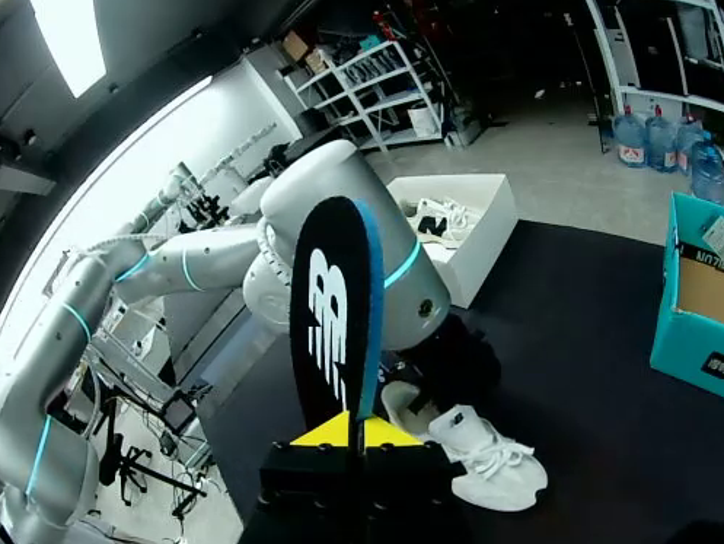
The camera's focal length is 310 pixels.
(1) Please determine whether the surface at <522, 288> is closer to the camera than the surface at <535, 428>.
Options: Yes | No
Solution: No
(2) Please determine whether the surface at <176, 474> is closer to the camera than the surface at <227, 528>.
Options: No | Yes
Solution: No
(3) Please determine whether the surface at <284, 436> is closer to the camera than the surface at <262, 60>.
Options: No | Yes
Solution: Yes
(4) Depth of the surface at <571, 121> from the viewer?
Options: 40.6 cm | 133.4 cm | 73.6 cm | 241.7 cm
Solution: 241.7 cm
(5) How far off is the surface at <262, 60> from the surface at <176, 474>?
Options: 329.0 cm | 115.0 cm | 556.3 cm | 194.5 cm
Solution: 556.3 cm
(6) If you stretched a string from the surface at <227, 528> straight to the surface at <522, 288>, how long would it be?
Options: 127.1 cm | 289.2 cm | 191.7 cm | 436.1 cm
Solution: 191.7 cm
